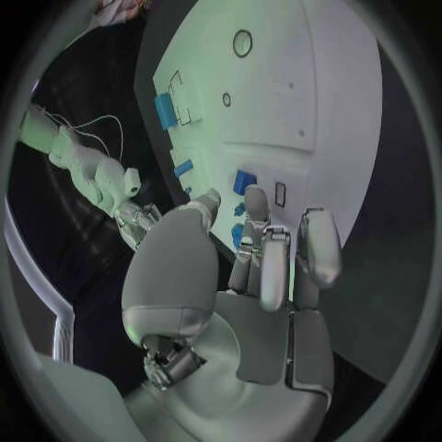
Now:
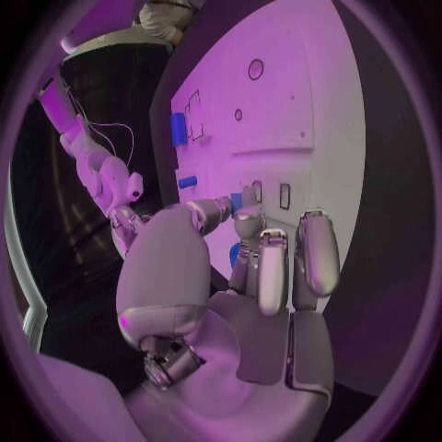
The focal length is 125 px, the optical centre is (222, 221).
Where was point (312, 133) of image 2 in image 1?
[314, 132]
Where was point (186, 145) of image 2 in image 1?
[177, 126]
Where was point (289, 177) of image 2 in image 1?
[286, 175]
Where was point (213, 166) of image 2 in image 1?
[207, 150]
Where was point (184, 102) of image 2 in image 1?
[167, 82]
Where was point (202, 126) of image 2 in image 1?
[188, 112]
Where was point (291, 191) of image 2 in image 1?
[287, 191]
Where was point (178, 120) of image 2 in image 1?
[163, 102]
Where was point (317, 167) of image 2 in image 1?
[316, 170]
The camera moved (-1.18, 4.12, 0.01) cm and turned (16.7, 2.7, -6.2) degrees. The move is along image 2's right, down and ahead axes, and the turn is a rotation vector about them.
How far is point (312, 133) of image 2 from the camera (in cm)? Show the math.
In image 1: (314, 132)
Lens distortion: too large to triangulate
Estimated depth ≈ 8.6 cm
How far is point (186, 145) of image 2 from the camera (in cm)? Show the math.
In image 1: (177, 126)
Lens distortion: too large to triangulate
Estimated depth ≈ 27.2 cm
